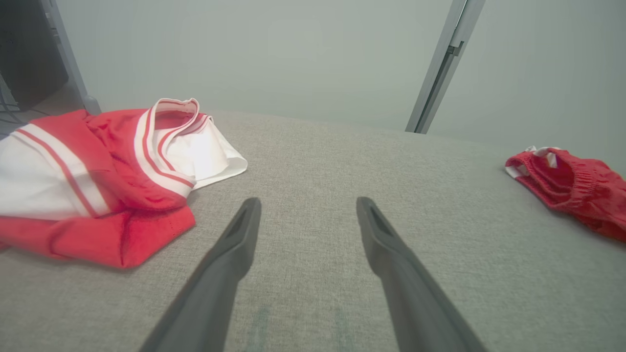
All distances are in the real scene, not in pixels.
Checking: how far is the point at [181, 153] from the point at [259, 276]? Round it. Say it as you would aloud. six inches
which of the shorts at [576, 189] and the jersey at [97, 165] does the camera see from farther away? the shorts
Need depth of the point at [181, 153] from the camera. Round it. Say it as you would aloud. ten inches
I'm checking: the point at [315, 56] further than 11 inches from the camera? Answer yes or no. yes
